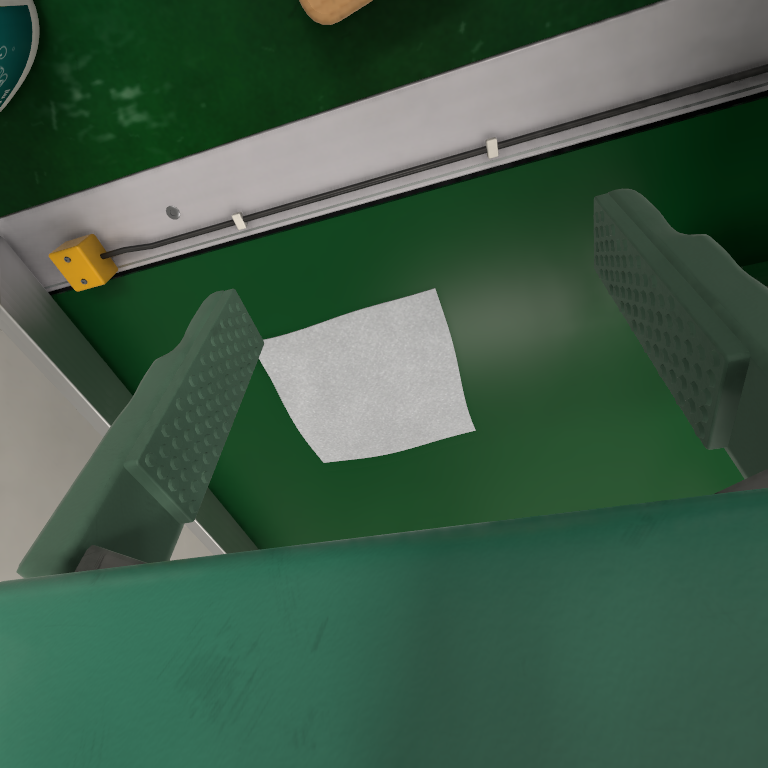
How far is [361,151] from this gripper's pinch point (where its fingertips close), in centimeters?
17.1

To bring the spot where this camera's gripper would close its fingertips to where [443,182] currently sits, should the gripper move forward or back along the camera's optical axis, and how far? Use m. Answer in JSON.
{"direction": "forward", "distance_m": 0.149}

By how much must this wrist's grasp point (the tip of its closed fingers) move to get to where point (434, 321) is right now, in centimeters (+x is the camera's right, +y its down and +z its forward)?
(3.0, -1.5, 20.8)

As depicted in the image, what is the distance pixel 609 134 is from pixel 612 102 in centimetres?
1.6

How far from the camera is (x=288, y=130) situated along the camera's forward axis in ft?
0.890

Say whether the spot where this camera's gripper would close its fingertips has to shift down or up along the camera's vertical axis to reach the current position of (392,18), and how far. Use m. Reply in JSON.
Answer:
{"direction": "up", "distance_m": 0.151}

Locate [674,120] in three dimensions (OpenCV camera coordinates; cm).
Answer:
(16.2, -14.7, 26.6)

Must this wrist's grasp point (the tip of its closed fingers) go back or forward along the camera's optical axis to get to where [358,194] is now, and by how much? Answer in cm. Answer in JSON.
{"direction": "forward", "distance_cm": 15.0}

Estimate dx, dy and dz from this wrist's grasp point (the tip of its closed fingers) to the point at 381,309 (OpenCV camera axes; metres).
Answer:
(-0.009, -0.023, 0.203)

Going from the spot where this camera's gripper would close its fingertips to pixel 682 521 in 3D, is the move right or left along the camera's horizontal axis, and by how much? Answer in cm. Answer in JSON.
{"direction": "right", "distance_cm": 2.0}

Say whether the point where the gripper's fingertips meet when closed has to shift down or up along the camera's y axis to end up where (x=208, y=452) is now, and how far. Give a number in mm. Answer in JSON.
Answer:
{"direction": "down", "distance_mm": 48}

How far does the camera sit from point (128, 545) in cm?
9.3

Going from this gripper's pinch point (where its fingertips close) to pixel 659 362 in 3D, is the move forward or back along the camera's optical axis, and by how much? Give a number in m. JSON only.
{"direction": "back", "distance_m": 0.042}

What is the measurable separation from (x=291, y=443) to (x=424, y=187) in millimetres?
256

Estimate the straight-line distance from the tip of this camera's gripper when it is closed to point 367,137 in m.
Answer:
0.171

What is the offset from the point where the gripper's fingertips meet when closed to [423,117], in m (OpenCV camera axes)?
(0.015, -0.117, 0.122)

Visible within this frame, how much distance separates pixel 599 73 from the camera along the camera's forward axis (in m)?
0.249

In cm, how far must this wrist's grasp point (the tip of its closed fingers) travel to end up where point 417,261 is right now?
18.7

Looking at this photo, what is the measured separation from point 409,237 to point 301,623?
292 mm

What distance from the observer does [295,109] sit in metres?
0.264
